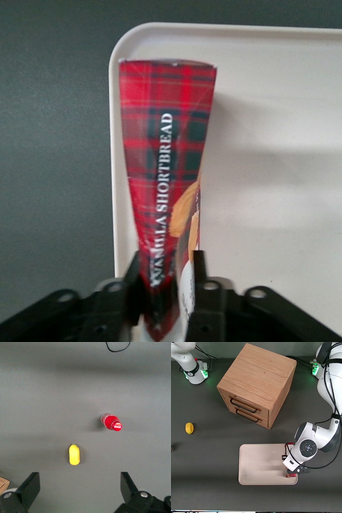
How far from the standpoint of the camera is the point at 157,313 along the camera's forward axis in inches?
5.00

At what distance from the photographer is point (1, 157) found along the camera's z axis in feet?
0.744

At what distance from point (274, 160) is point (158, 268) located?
0.143m

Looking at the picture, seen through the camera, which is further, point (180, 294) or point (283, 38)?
point (283, 38)

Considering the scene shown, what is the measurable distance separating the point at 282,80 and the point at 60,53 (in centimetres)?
17.1

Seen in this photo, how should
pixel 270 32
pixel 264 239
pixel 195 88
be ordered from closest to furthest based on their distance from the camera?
1. pixel 195 88
2. pixel 270 32
3. pixel 264 239

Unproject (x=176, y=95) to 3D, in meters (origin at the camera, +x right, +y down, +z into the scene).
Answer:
(0.002, -0.030, 0.112)

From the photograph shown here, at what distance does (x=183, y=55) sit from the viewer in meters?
0.208

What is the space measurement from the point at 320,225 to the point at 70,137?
22.0 cm

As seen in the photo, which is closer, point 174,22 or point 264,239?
point 174,22

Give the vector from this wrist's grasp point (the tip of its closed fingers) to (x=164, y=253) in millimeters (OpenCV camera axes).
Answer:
(-1, -18, -42)

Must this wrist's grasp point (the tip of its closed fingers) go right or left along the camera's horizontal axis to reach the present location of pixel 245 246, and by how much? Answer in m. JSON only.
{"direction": "right", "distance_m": 0.066}

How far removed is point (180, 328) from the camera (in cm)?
13.5

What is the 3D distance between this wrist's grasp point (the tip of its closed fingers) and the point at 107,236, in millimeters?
89

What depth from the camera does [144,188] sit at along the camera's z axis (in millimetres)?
116

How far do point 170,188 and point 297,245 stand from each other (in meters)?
0.170

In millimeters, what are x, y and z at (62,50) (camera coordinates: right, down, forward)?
(-81, -91, 213)

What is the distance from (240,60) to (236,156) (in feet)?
0.243

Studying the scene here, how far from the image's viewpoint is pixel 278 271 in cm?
23.5

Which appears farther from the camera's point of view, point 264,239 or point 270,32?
point 264,239

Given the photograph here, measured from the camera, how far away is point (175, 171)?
11.5 cm

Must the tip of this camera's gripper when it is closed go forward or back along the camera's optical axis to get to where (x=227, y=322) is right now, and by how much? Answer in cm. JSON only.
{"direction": "back", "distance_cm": 6.0}

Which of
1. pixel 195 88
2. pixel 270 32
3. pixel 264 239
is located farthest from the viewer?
pixel 264 239

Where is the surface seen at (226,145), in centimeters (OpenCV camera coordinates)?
(4.5, -2.0, 22.0)

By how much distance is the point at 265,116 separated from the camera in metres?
0.215

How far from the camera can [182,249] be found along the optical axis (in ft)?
0.418
